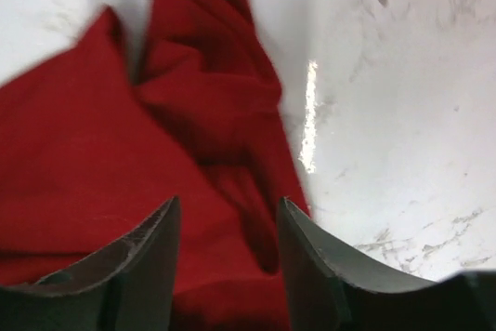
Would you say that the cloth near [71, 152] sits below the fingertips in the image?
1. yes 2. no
2
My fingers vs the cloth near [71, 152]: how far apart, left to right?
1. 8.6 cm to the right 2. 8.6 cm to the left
2
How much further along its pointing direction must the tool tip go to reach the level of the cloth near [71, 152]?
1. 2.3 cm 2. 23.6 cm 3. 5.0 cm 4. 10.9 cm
3
